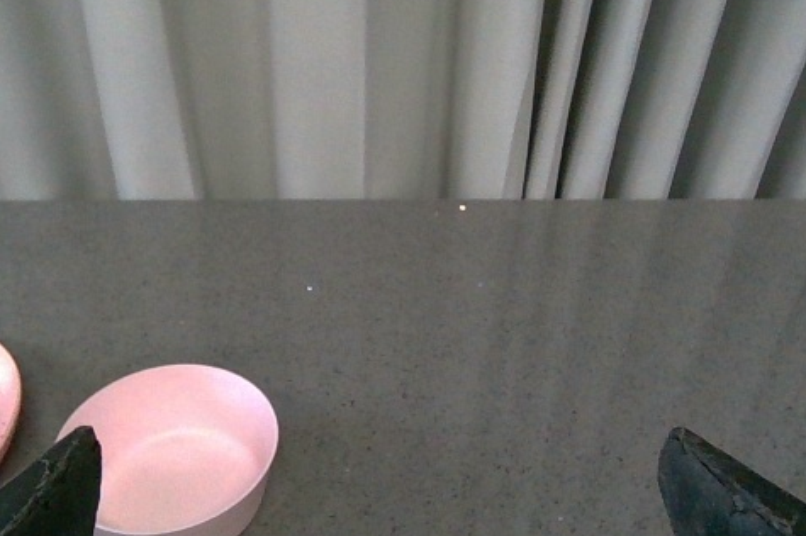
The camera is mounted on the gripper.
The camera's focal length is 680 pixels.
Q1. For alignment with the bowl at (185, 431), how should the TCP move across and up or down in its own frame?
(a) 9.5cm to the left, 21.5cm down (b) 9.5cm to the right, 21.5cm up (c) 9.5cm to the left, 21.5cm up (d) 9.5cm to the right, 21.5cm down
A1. a

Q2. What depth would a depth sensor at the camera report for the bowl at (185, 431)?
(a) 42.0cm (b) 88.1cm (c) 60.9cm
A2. a

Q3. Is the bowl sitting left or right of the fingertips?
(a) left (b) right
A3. a

